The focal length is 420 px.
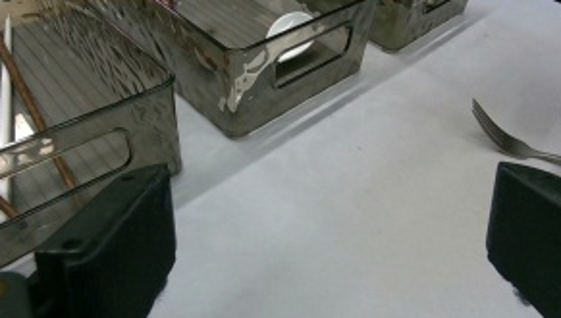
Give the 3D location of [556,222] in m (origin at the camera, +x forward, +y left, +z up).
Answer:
(0.073, -0.050, -0.012)

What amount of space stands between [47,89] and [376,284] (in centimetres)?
28.2

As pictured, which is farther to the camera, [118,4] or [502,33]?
[502,33]

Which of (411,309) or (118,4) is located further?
(118,4)

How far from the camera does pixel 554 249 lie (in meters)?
0.07

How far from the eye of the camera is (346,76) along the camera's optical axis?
365 millimetres

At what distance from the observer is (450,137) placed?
1.076ft

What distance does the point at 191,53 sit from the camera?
287mm

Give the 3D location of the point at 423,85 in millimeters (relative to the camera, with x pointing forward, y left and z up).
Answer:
(372, -129, 66)

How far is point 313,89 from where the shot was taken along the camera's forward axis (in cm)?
34.1

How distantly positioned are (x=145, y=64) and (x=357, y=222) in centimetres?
16.3

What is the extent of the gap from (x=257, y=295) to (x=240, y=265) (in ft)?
0.07

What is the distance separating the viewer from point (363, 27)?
33.3 centimetres

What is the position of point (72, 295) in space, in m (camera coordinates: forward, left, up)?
(0.063, 0.031, -0.020)

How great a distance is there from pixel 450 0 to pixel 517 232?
0.41 meters

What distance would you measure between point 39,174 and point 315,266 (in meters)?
0.18

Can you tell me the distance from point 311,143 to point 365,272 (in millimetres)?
108

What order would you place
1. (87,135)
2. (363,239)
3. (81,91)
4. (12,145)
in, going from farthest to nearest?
1. (81,91)
2. (363,239)
3. (87,135)
4. (12,145)

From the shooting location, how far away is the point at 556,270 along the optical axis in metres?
0.07

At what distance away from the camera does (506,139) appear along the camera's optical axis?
1.068 ft

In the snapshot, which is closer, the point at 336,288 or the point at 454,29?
the point at 336,288

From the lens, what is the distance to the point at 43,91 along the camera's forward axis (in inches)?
12.86

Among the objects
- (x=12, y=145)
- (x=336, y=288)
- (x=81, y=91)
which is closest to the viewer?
(x=12, y=145)
